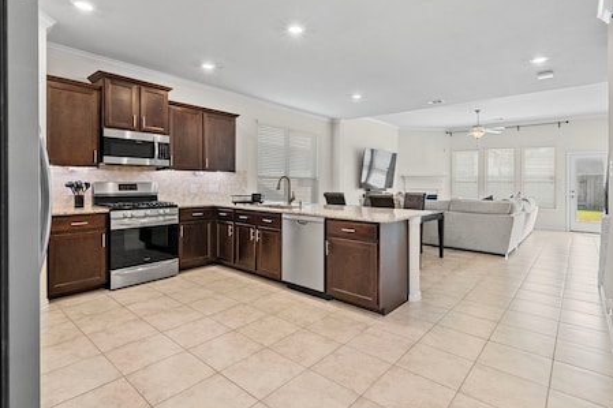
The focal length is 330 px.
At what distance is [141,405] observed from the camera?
6.16ft

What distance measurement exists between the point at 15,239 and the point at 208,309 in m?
2.43

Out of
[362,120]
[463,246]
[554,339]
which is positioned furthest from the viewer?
[362,120]

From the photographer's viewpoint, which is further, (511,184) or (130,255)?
(511,184)

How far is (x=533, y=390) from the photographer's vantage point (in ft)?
6.46

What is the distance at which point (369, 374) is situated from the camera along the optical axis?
2137 mm

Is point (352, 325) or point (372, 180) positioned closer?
point (352, 325)

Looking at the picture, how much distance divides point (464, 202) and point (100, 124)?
5392mm

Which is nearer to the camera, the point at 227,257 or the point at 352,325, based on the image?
the point at 352,325

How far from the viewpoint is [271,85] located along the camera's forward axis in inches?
200

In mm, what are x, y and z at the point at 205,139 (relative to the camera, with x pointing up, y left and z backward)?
(938, 1437, -4781)

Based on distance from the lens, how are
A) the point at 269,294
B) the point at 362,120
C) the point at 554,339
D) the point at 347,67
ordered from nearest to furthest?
1. the point at 554,339
2. the point at 269,294
3. the point at 347,67
4. the point at 362,120

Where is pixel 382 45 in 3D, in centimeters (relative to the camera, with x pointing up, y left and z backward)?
(176, -85, -358)

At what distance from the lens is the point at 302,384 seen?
2.04 metres

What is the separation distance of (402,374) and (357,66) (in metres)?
3.55

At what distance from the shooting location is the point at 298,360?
7.55ft

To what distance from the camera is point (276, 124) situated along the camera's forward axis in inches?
246

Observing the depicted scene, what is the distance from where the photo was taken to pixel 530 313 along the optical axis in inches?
122

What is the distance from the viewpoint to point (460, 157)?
9.84 m

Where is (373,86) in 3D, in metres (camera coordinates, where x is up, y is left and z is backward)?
(1.85, -1.06, -5.11)

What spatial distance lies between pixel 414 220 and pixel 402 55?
1977 mm

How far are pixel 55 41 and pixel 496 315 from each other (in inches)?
207

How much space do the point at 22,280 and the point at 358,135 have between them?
25.4ft
